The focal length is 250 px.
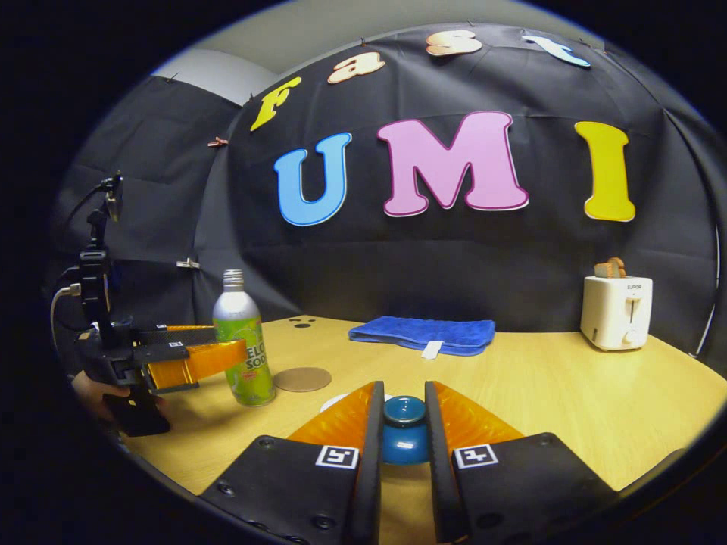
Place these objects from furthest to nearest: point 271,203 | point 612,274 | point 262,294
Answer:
1. point 262,294
2. point 271,203
3. point 612,274

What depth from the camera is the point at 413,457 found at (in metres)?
0.07

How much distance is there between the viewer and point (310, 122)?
0.79 m

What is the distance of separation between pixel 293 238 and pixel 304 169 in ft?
1.00

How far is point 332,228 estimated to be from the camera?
2.621ft

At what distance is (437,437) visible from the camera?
7.1 cm

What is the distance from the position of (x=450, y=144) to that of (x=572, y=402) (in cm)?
68.8

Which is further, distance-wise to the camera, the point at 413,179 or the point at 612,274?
the point at 413,179

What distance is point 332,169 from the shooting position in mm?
756

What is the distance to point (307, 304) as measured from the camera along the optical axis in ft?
3.12

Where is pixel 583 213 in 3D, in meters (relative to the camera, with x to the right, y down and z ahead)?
(0.509, -0.170, 0.380)

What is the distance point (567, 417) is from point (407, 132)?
0.80 m

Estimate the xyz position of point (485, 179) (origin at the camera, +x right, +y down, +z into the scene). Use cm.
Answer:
(29.2, -27.0, 50.8)

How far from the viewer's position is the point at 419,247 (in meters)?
0.65

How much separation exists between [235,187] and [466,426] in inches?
54.91

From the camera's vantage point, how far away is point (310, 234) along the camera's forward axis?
858 millimetres

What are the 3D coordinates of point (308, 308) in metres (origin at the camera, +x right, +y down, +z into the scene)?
(-0.224, 0.161, 0.951)

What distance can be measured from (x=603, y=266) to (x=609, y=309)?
0.432 feet

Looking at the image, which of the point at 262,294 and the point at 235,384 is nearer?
the point at 235,384

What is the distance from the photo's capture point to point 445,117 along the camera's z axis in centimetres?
52.8

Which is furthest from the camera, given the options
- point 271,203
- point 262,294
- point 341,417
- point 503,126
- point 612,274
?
point 262,294

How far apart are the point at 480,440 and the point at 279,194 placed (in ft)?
3.37

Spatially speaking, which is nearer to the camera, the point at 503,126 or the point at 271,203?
the point at 503,126
